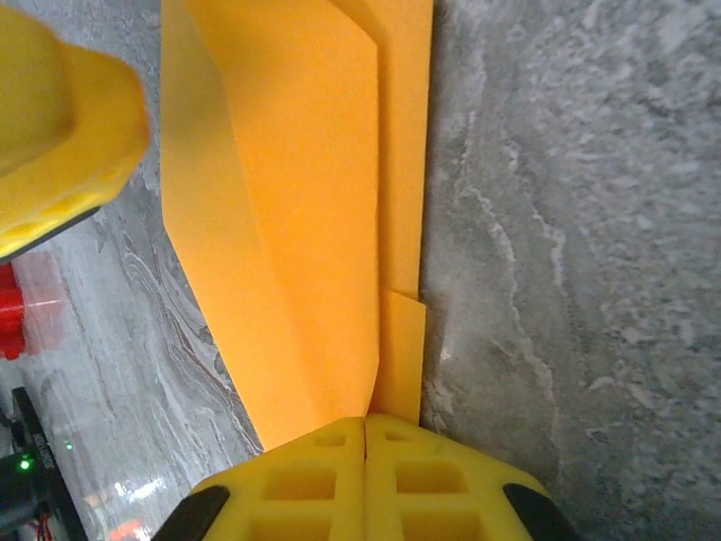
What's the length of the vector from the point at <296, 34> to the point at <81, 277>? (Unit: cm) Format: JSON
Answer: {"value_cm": 21.2}
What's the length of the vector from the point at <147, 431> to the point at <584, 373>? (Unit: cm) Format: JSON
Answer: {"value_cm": 19.8}
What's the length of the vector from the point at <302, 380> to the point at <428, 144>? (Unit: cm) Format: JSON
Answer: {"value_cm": 6.2}
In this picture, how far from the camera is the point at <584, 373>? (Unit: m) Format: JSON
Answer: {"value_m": 0.064}
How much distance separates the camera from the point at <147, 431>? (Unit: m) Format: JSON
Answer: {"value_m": 0.200}
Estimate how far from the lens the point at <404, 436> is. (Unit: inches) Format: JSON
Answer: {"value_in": 3.1}
